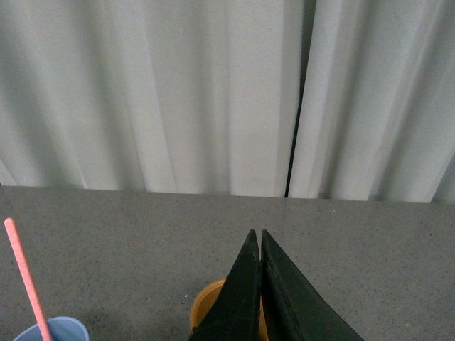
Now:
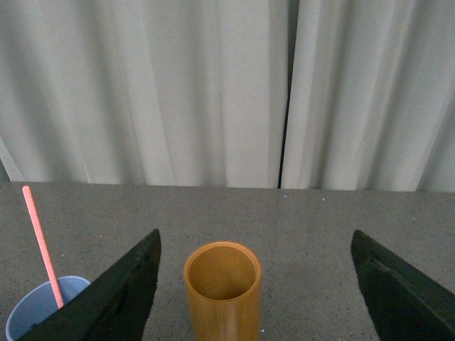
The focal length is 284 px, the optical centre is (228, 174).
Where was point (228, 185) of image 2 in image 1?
[233, 193]
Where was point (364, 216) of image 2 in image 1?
[378, 231]
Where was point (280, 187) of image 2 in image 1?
[287, 196]
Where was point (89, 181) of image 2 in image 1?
[85, 187]
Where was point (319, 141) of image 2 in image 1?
[331, 148]
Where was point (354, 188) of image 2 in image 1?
[366, 199]
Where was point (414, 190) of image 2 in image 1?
[429, 201]
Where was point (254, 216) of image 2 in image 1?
[261, 230]
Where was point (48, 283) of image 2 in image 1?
[36, 326]
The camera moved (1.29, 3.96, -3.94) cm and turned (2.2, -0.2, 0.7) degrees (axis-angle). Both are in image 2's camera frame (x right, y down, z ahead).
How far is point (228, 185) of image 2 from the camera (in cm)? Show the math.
Same point in image 1: (233, 193)
Lens distortion: small
Corrected for the turn = (233, 193) rotated by (-2.2, 0.2, -0.7) degrees = (234, 204)
Disparity in y = 204 - 185 = 19 px
Pixels from centre = 204 - 174 = 30 px
Depth = (focal length * move down - pixels from centre * move ahead) / disparity = (284 * 3.96 - 30 * (-3.94)) / 19 = (1124.64 - (-118.2)) / 19 = 1242.84 / 19 = 65.4 cm
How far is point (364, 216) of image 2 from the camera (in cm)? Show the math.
Same point in image 1: (378, 231)
Lens distortion: small
Corrected for the turn = (378, 231) rotated by (-2.2, 0.2, -0.7) degrees = (381, 241)
Disparity in y = 241 - 216 = 25 px
Pixels from centre = 241 - 174 = 67 px
Depth = (focal length * move down - pixels from centre * move ahead) / disparity = (284 * 3.96 - 67 * (-3.94)) / 25 = (1124.64 - (-263.98)) / 25 = 1388.62 / 25 = 55.5 cm
